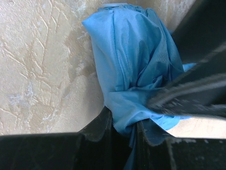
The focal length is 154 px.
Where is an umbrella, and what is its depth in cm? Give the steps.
Location: (133, 60)
Endpoints: (98, 77), (179, 55)
Size in the image = sqrt((179 - 98)^2 + (77 - 55)^2) = 84 px
True size ≈ 6.2 cm
Distance = focal length * true size / size in the image = 154 * 6.2 / 84 = 11.4 cm
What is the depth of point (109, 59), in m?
0.104
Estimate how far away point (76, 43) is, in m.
0.132
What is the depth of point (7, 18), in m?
0.107
